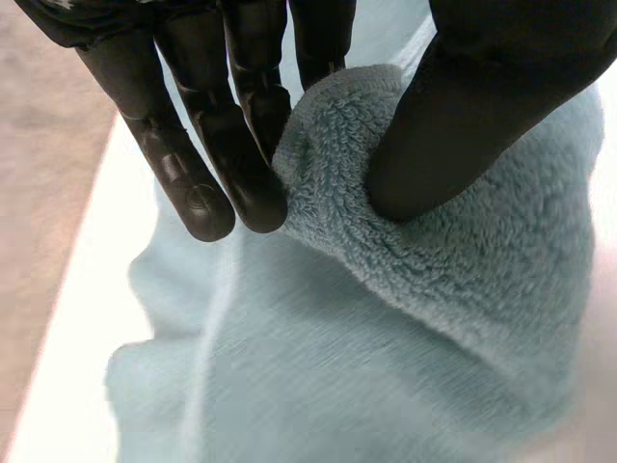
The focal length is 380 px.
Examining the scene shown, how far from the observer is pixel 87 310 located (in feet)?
1.560

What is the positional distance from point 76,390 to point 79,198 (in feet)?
1.009

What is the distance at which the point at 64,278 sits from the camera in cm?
57.2

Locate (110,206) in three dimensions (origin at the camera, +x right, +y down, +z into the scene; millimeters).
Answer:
(-281, -39, 532)

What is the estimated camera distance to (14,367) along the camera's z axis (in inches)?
20.74

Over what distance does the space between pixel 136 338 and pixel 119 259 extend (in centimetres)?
12.6

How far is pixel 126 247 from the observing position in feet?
1.482

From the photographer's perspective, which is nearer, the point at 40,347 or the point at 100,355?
the point at 100,355

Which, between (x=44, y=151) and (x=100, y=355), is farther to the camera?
(x=44, y=151)

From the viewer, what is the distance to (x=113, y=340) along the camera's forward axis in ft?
1.315

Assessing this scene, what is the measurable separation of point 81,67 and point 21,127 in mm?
141

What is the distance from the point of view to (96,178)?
0.612m

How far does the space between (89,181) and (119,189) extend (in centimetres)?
11.9

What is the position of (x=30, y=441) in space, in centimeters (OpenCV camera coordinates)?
(-35.2, 26.0, 47.4)

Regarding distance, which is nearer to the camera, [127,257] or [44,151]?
[127,257]

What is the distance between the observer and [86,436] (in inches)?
14.88

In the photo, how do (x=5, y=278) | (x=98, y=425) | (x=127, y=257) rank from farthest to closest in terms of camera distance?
(x=5, y=278)
(x=127, y=257)
(x=98, y=425)

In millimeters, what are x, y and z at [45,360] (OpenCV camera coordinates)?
(-369, 176, 524)

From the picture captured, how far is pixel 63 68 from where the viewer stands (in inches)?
23.18

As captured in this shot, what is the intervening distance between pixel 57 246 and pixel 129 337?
0.290m

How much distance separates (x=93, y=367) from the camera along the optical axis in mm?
414

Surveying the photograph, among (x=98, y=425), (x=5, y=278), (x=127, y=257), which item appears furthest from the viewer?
(x=5, y=278)

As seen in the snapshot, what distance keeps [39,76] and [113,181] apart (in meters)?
0.198
